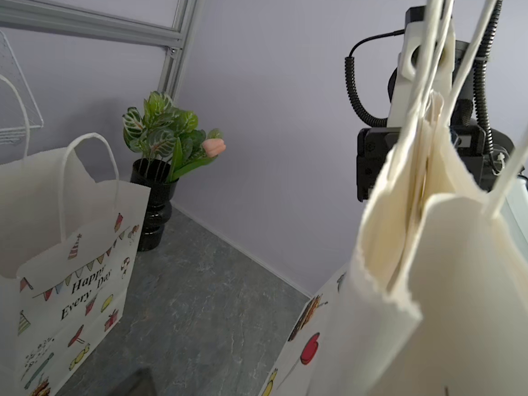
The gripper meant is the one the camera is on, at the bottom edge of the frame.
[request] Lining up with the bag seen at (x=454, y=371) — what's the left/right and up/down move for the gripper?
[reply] Approximately 0.045 meters to the right and 0.009 meters up.
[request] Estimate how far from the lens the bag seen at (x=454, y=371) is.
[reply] The bag seen at (x=454, y=371) sits about 0.089 meters away.
